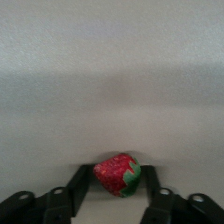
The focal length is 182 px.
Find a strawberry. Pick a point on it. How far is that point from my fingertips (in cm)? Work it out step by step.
Where the fingertips would meet: at (117, 182), depth ≈ 16.4 cm
Strawberry: at (117, 174), depth ≈ 13.0 cm
Forward = object depth − fingertip depth = 13.0 − 16.4 = -3.4 cm
Right of the fingertips ≈ 0.2 cm
Down from the fingertips ≈ -1.8 cm
Distance = √(forward² + right² + down²) = √((-3.4)² + 0.2² + (-1.8)²) = 3.9 cm
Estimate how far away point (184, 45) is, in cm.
12.7
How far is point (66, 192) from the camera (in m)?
0.11
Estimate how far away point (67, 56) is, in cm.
12.9
